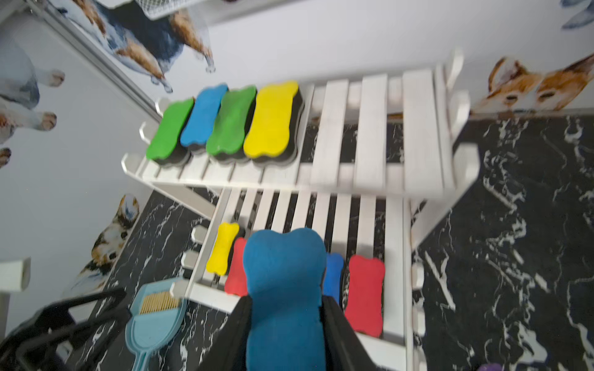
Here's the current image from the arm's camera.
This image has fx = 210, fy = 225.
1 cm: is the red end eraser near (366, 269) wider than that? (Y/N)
Y

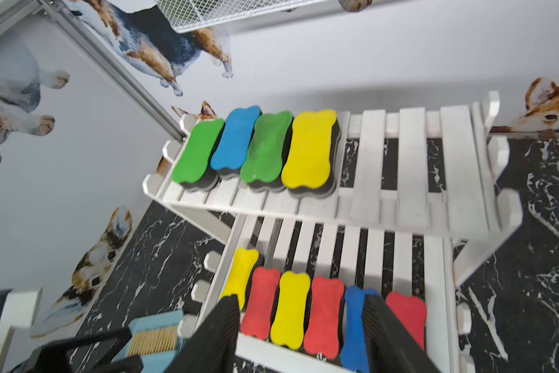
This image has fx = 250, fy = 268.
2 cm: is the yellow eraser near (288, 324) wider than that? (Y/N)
Y

